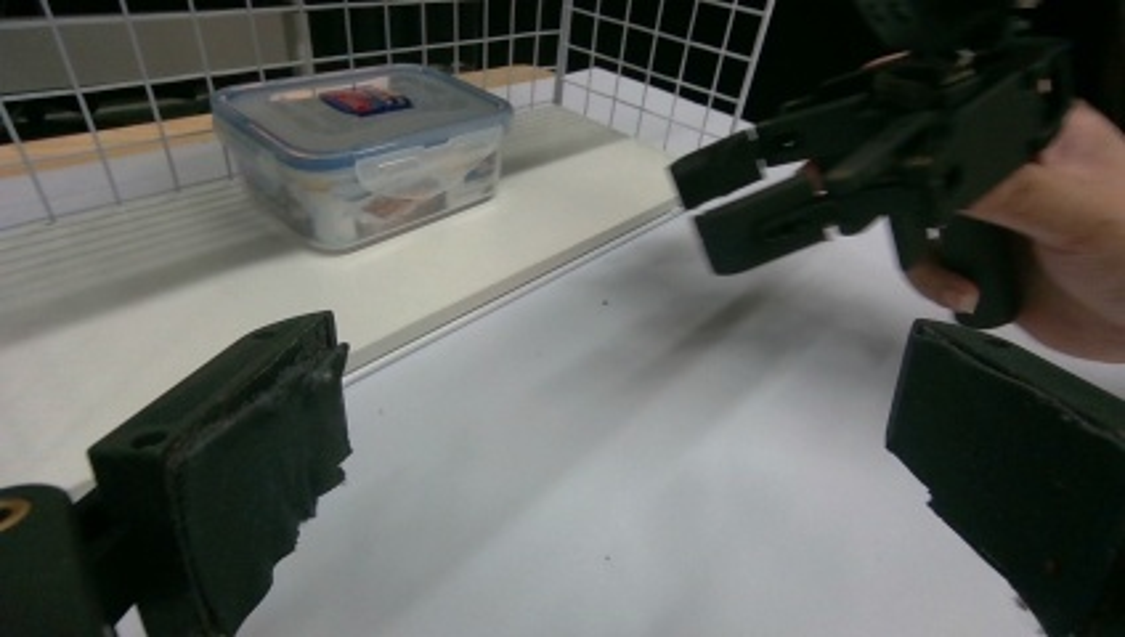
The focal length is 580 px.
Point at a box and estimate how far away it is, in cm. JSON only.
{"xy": [362, 152], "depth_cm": 23.8}
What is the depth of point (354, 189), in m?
0.246
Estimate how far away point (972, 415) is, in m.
0.077
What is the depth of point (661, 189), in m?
0.367
